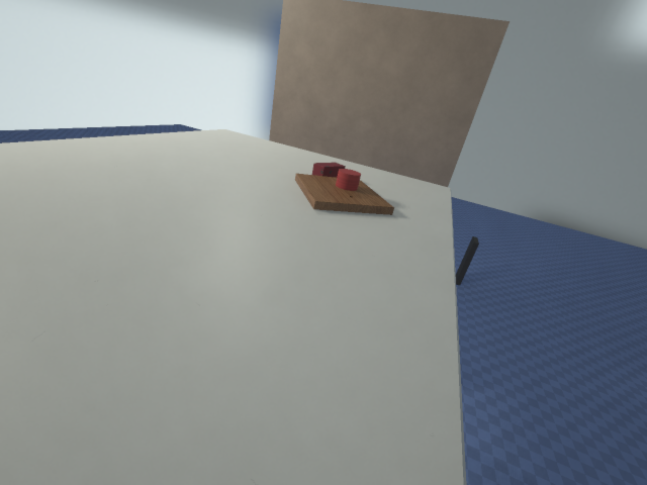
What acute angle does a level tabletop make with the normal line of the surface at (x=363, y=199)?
90°
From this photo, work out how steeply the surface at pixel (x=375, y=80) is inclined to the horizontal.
90°
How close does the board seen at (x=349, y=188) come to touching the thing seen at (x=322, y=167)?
7 mm
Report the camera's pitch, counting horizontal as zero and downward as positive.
26°
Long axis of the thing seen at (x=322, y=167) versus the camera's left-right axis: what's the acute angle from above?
45°
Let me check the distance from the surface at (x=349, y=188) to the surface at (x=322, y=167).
75 mm
